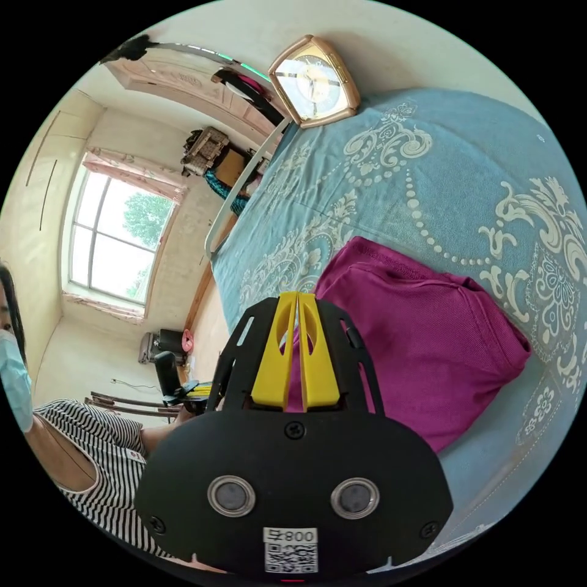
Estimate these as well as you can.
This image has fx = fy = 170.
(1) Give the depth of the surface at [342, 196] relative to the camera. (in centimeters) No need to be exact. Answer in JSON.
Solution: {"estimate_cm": 35}
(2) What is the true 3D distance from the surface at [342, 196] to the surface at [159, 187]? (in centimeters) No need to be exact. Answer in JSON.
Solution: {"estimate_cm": 317}
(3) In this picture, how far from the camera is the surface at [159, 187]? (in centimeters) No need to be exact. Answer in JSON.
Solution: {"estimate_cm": 188}
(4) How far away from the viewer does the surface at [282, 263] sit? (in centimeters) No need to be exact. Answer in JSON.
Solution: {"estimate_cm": 44}
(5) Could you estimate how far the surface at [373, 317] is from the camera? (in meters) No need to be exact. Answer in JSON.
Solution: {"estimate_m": 0.23}
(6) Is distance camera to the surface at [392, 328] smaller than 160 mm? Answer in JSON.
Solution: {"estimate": false}
